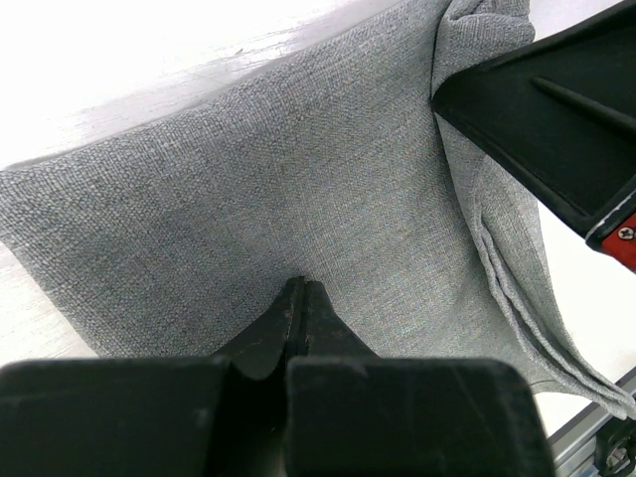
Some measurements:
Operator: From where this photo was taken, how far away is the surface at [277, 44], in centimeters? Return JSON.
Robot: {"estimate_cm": 12.0}
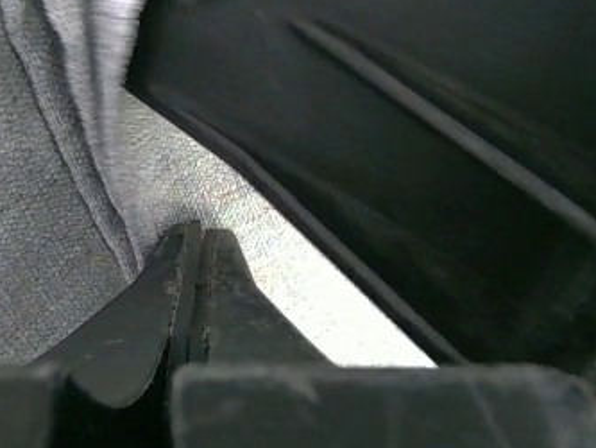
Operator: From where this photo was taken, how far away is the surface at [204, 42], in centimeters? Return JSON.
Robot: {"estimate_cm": 10.1}
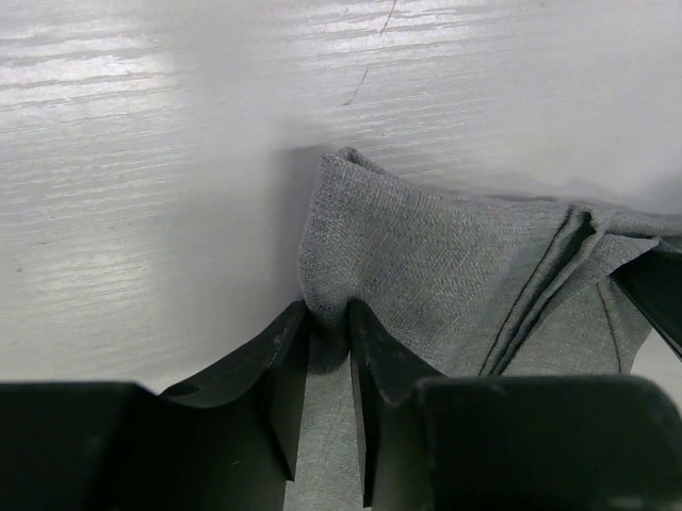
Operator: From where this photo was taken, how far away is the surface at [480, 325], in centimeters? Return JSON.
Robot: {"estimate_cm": 16.8}
